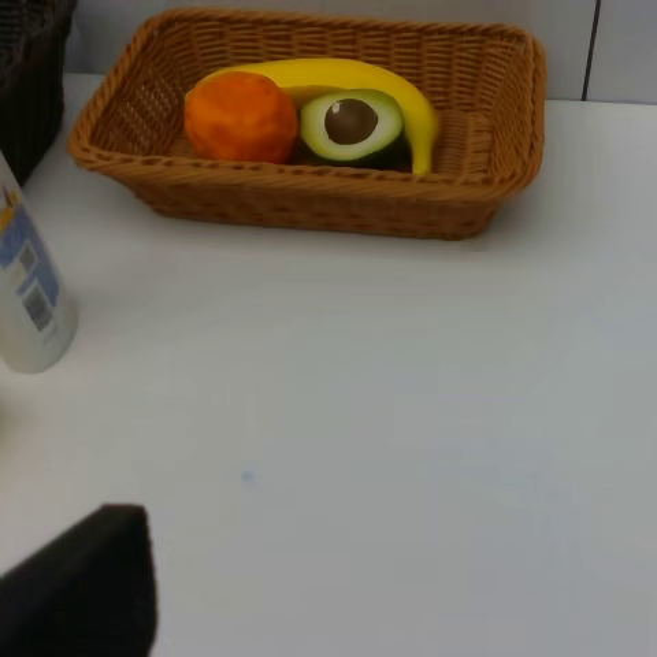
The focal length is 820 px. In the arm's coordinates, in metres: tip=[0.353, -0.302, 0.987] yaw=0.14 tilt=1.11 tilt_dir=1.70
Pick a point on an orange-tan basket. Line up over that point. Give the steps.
Orange-tan basket: at (308, 211)
Where the gripper would land: below the picture
Gap right in the picture ≈ -0.079 m
Gap up in the picture ≈ 0.358 m
Picture right, in the arm's axes = (cos(yaw), sin(yaw)) = (cos(0.14), sin(0.14)) = (0.990, 0.140)
Picture up, in the arm's axes = (-sin(yaw), cos(yaw)) = (-0.140, 0.990)
Move = gap right * picture right + gap up * picture up = -0.079 * (0.990, 0.140) + 0.358 * (-0.140, 0.990) = (-0.128, 0.343) m
Goal = tip + move = (0.353, -0.302) + (-0.128, 0.343) = (0.225, 0.041) m
Distance to move = sqrt((-0.128)^2 + 0.343^2) = 0.366 m
Already lined up (within 0.02 m)? 0.366 >= 0.02, so no
